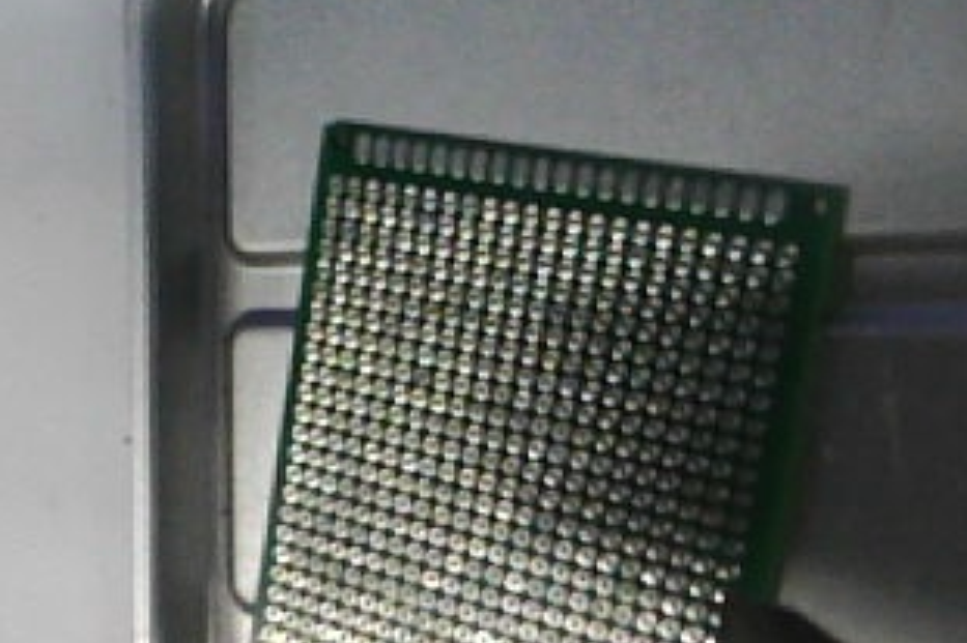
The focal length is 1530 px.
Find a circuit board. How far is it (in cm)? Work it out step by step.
Pixel: (551, 349)
Edge pixels: (275, 491), (780, 568)
Apparent size = √((780 - 275)² + (568 - 491)²) = 511 px
Physical size ≈ 6.0 cm
Depth = focal length · physical size / apparent size = 1530 · 6.0 / 511 = 18.0 cm
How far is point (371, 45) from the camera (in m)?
0.181
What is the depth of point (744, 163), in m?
0.158
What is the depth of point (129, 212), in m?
0.192
